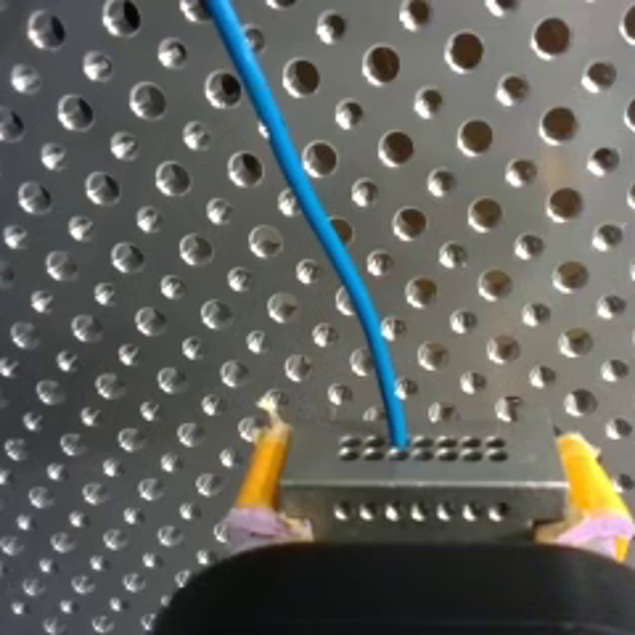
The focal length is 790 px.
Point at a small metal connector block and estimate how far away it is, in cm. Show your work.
Location: (466, 488)
Opposite edges: (281, 482), (564, 482)
Apparent span = 564 - 281 = 283 px
Real span ≈ 4.3 cm
Depth = focal length · real span / apparent span = 790 · 4.3 / 283 = 12.0 cm
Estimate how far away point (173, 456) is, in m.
0.261
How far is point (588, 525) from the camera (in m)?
0.122
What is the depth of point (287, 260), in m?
0.218
